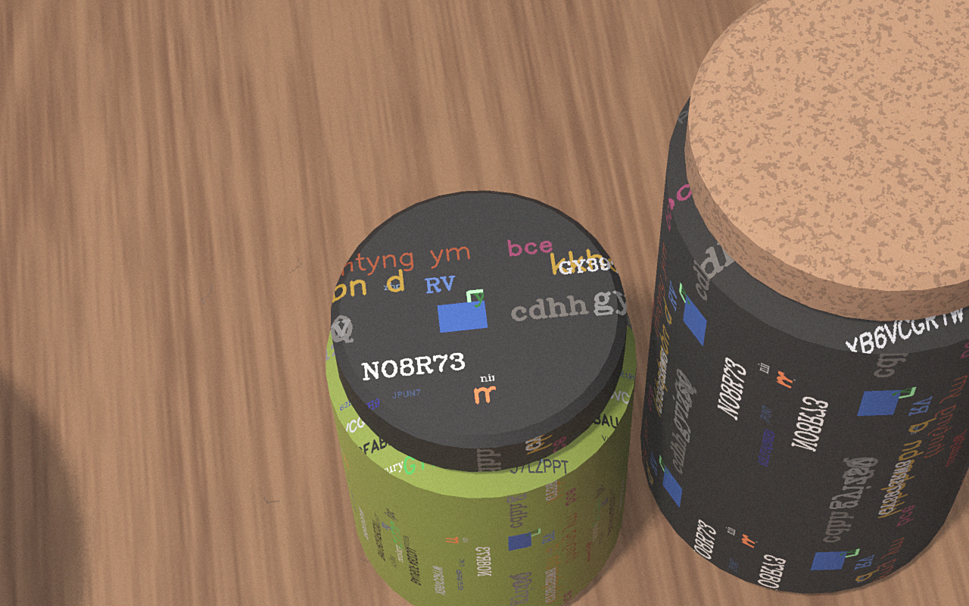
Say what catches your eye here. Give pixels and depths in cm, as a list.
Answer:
- jar (815, 294): 36.9 cm

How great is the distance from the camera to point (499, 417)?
40.2 centimetres

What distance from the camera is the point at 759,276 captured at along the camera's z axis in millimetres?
376

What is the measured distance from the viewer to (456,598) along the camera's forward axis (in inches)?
18.32

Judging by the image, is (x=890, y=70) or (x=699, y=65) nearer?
(x=890, y=70)

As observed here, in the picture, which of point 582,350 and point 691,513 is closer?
point 582,350

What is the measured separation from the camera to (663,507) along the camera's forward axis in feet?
1.602

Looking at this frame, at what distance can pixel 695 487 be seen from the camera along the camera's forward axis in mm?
460

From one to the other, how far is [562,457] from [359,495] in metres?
0.057

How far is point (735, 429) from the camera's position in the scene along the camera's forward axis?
0.423 meters

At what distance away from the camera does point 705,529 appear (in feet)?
1.550

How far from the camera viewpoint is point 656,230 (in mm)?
540

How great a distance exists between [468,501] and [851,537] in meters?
0.094

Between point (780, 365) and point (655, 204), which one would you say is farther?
point (655, 204)

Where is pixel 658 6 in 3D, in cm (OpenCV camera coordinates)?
(5.0, -8.6, 57.8)

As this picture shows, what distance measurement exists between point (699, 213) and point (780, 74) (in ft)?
0.101

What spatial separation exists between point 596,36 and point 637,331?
0.097 metres

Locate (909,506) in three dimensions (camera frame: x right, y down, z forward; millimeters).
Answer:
(95, 45, 445)
